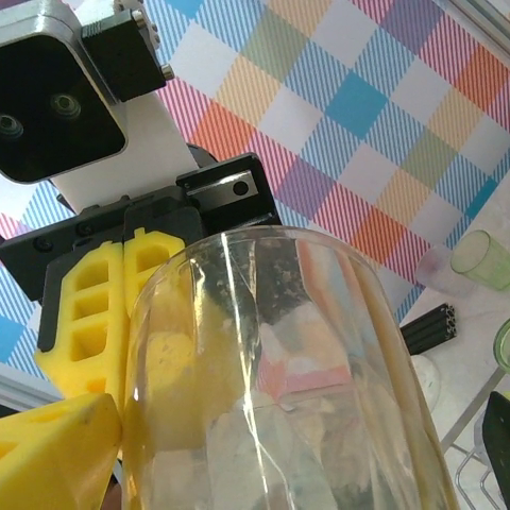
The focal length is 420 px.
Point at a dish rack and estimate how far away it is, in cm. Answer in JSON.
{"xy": [475, 483], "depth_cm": 50.9}
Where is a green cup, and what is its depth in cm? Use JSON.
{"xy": [480, 259], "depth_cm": 61.1}
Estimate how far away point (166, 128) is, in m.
0.16
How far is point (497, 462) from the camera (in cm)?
8.8
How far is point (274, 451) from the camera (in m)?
0.06
